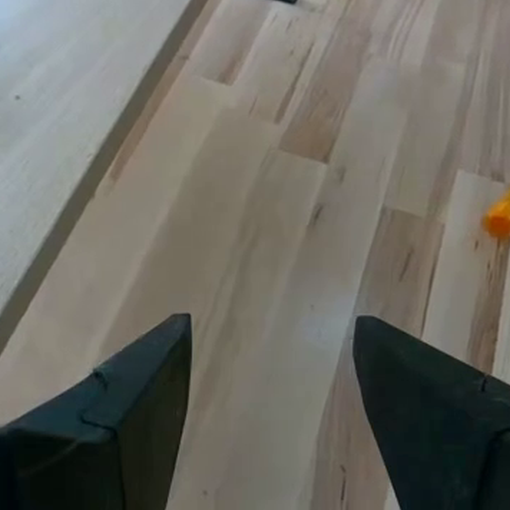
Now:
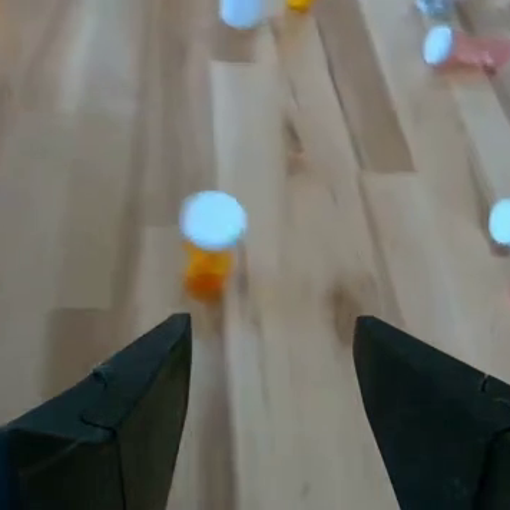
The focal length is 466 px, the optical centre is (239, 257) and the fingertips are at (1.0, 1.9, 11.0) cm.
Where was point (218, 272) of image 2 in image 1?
out of view
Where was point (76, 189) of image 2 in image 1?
[411, 126]
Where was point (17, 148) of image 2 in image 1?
[372, 83]
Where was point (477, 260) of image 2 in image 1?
out of view
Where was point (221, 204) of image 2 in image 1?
out of view
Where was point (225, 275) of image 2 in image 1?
out of view
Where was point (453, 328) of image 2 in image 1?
out of view
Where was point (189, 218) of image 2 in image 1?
out of view
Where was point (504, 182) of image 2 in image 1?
out of view
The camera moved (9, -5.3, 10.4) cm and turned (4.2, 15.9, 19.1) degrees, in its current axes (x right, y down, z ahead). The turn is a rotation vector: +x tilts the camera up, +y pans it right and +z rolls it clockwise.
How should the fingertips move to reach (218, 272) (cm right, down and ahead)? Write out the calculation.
Match in image 1: out of view, so can't triangulate
Depth by eye ≈ 22.7 cm
Right of the camera = (x - centre x) · depth / focal length = (218 - 239) · 22.7 / 466 = -1.0 cm
Down from the camera = (y - centre y) · depth / focal length = (272 - 257) · 22.7 / 466 = 0.7 cm
From the fingertips = (right, down, depth) - fingertips = (-1.0, 0.7, 22.7) - (1.0, 1.9, 11.0) = (-2.0, -1.2, 11.7) cm
Would the fingertips close on that exact spot? no
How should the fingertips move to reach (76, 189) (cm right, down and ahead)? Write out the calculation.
Match in image 1: (411, 126)
Lens distortion: small
Without the rotation = (411, 126) rotated by (-4.2, -15.9, -19.1) degrees = (232, 142)
Parallax in x = 232 - 76 = 156 px
Pixels from centre = 232 - 239 = -7 px
Depth = (focal length · move right - pixels from centre · move ahead) / parallax = (466 · 9 - (-7) · 10.4) / 156 = (4194 - (-72.8)) / 156 = 4266.8 / 156 = 27.4 cm
Right of the camera = (x - centre x) · depth / focal length = (76 - 239) · 27.4 / 466 = -9.6 cm
Down from the camera = (y - centre y) · depth / focal length = (189 - 257) · 27.4 / 466 = -4.0 cm
From the fingertips = (right, down, depth) - fingertips = (-9.6, -4.0, 27.4) - (1.0, 1.9, 11.0) = (-10.6, -5.9, 16.4) cm
Would the fingertips close on that exact spot? no
